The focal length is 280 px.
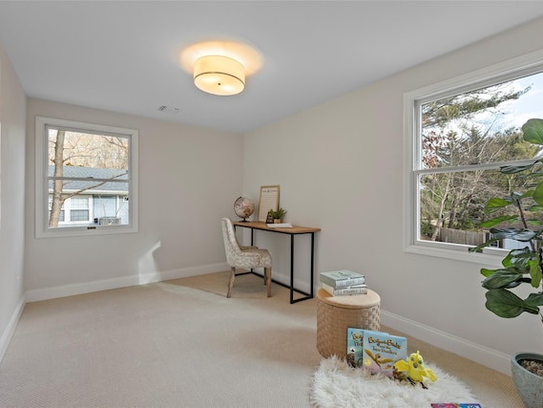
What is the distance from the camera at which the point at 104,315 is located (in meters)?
2.83

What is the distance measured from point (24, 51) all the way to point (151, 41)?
41.8 inches

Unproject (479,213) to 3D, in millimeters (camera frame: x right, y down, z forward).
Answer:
(1564, 71, 2102)

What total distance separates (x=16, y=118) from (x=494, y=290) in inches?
155

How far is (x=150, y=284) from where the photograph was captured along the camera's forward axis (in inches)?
153

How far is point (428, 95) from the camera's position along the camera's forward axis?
234cm

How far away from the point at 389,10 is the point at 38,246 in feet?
13.4

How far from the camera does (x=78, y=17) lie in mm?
1853

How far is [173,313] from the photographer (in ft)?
9.42

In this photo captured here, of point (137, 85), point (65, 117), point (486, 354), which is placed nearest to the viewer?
point (486, 354)

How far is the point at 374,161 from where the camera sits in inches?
107

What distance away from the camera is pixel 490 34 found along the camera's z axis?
1.94m

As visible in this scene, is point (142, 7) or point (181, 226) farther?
point (181, 226)

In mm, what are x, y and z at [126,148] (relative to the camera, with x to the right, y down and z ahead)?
(-1950, -745, 3873)

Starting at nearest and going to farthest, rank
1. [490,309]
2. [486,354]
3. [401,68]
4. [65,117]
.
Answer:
[490,309], [486,354], [401,68], [65,117]

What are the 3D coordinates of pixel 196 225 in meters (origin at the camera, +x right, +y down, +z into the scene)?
(-1.16, 0.34, 4.41)

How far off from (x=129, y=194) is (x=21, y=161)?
3.81 ft

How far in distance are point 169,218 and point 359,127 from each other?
2875 millimetres

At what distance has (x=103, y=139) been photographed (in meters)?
3.73

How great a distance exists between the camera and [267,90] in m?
2.95

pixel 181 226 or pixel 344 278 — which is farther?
pixel 181 226

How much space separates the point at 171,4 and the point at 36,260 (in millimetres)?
3169

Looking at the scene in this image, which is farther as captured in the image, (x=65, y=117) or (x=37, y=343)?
(x=65, y=117)
